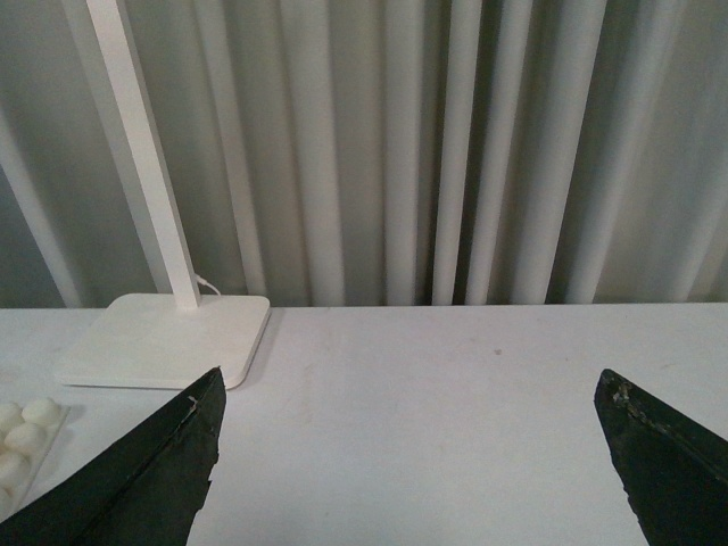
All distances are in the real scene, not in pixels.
The direct distance between the point at (327, 460) and the point at (58, 76) works out to 20.7 in.
A string stretched from the point at (230, 430) to the point at (394, 73) would measure 15.8 in.
Between the point at (327, 460) and the point at (313, 375), the lens is nearest to the point at (327, 460).
Of the point at (633, 263) and the point at (230, 430), the shallower in depth is the point at (230, 430).
Given the point at (56, 257) and the point at (58, 76), the farther one from the lens is the point at (56, 257).
